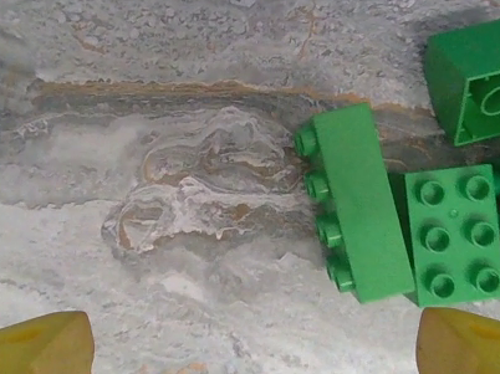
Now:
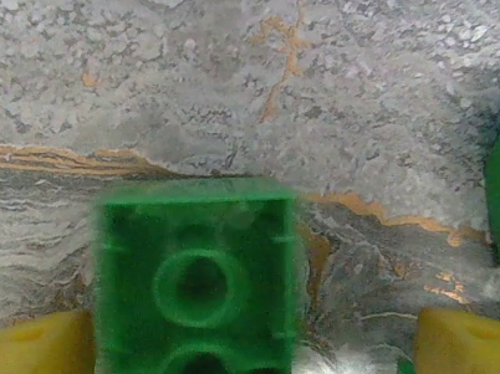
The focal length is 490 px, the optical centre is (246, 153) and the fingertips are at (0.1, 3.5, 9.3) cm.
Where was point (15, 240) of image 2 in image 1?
[178, 131]
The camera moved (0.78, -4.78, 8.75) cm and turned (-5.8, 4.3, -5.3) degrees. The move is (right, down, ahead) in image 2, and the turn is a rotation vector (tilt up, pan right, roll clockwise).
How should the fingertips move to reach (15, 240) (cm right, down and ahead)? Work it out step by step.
Same point in image 1: (178, 131)
Lens distortion: small
Without the rotation = (178, 131) rotated by (5.8, -4.3, 5.3) degrees = (144, 72)
Disparity in y = 72 - 240 = -168 px
Pixels from centre = 72 - 153 = -81 px
Depth = (focal length × move down - pixels from centre × move ahead) / disparity = (490 × (-4.78) - (-81) × 8.75) / (-168) = (-2342.2 - (-708.75)) / (-168) = -1633.45 / (-168) = 9.7 cm
Right of the camera = (x - centre x) × depth / focal length = (15 - 246) × 9.7 / 490 = -4.6 cm
Down from the camera = (y - centre y) × depth / focal length = (240 - 153) × 9.7 / 490 = 1.7 cm
From the fingertips = (right, down, depth) - fingertips = (-4.6, 1.7, 9.7) - (0.1, 3.5, 9.3) = (-4.7, -1.8, 0.4) cm
Is that point where the fingertips would close? maybe
